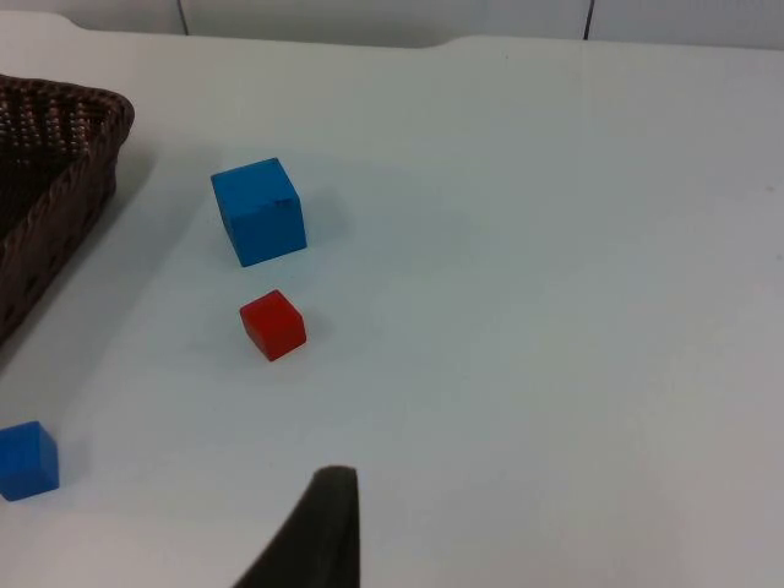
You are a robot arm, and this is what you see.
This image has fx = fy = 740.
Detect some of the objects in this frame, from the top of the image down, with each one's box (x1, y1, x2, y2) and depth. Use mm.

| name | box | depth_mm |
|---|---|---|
| brown wicker basket | [0, 75, 134, 344] | 585 |
| blue cube | [212, 158, 306, 267] | 496 |
| red cube | [240, 289, 306, 361] | 463 |
| blue cube | [0, 421, 59, 501] | 403 |

